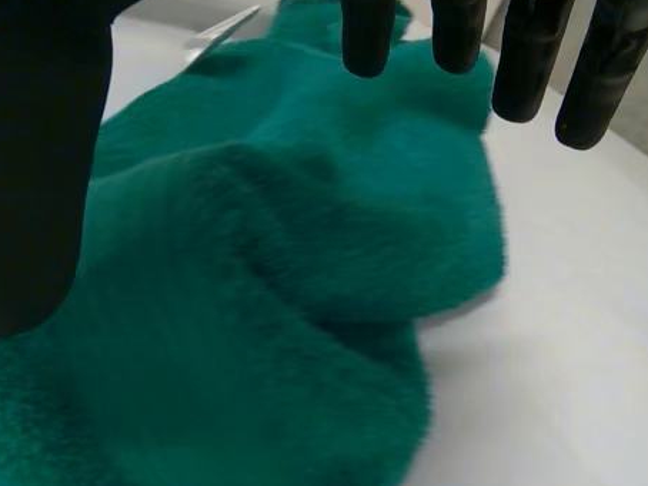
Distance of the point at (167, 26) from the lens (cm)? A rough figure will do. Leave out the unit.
42
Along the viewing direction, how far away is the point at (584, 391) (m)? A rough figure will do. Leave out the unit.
0.24
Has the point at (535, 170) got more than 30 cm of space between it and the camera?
Yes
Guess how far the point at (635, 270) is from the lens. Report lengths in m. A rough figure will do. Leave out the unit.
0.37
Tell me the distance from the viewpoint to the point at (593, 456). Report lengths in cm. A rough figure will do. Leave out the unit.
21
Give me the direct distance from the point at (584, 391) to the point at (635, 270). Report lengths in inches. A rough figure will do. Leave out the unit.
7
